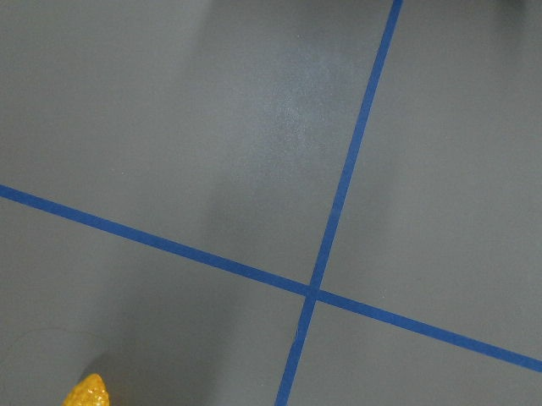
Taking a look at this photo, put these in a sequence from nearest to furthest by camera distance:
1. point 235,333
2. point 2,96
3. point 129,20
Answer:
point 235,333 < point 2,96 < point 129,20

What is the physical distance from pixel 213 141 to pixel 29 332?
22.9 centimetres

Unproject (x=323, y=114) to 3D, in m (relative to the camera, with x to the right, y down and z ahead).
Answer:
(0.052, -0.087, 0.391)

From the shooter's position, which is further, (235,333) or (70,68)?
(70,68)

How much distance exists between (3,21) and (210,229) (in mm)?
291

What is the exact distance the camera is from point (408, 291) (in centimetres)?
36.3

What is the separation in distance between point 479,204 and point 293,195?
18.6 cm

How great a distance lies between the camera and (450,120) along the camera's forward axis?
403 millimetres

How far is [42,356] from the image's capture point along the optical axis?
325 millimetres

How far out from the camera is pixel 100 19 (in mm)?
391

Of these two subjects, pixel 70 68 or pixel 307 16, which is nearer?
pixel 70 68

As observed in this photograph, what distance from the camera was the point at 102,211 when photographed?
1.157 feet

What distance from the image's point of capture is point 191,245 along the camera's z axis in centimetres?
35.4

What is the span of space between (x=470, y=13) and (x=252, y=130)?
0.923 feet

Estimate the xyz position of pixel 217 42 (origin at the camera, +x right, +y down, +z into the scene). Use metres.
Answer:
(-0.055, -0.162, 0.397)

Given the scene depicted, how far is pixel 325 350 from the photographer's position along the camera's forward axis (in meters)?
0.35

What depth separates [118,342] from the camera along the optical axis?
0.33 meters

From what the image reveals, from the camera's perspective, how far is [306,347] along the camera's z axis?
34.5 centimetres

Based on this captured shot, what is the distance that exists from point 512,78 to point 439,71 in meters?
0.08

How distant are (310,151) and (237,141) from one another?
0.07 metres

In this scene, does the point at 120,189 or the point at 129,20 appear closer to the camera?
the point at 120,189

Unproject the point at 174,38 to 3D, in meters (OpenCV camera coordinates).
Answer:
(-0.097, -0.165, 0.394)

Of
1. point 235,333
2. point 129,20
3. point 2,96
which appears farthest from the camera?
point 129,20
